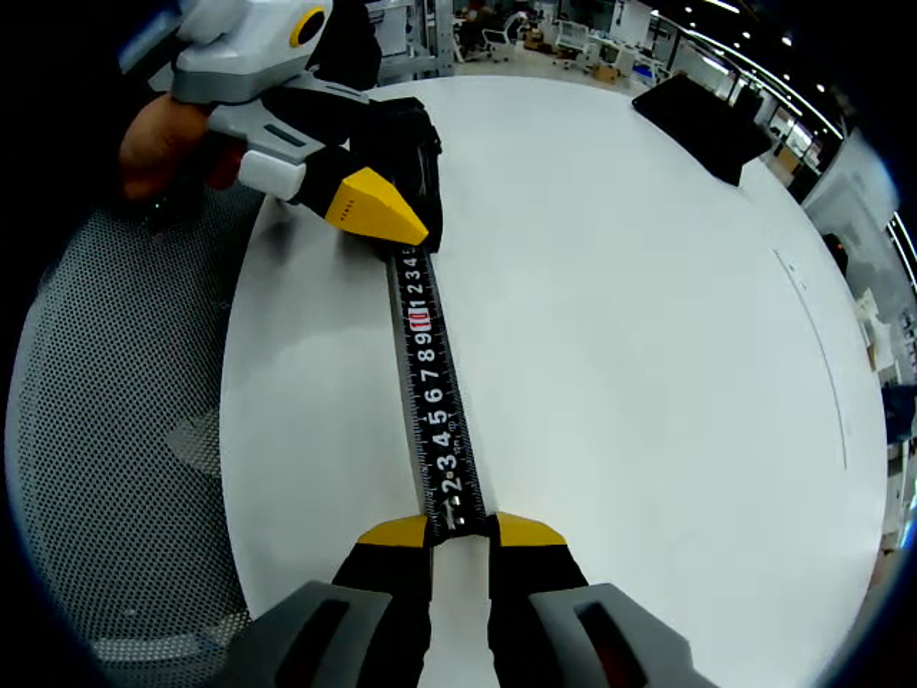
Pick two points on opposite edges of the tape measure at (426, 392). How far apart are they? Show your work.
Physical span ≈ 2.4 cm
Edges: (403, 398), (457, 386)
Span in the image = sqrt((457 - 403)^2 + (398 - 386)^2) = 55 px
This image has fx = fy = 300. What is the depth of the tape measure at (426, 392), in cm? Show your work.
Depth = focal length * physical span / span in the image = 300 * 2.4 / 55 = 13.1 cm
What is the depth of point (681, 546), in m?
0.114
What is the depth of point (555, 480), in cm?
13.2
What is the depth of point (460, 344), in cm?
15.6
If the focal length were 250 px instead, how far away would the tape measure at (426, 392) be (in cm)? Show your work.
Depth = focal length * physical span / span in the image = 250 * 2.4 / 55 = 10.9 cm
